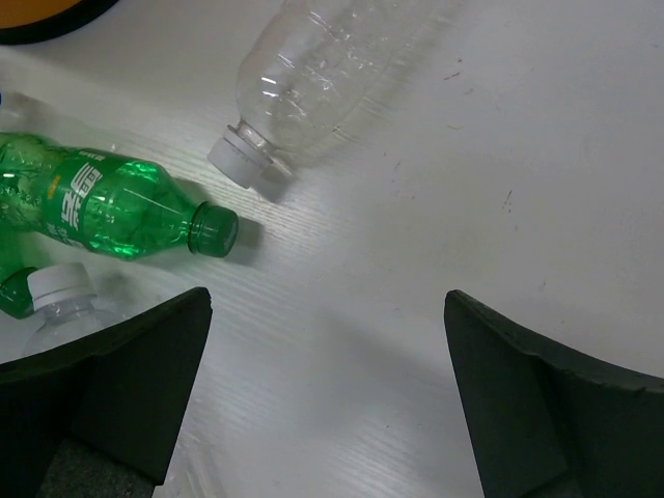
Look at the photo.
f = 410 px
With x right, y down, z forward as the camera axes, give the position of the labelled bottle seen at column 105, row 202 relative to the gripper's fingertips in centimetres.
Answer: (-12.1, -4.2, 6.8)
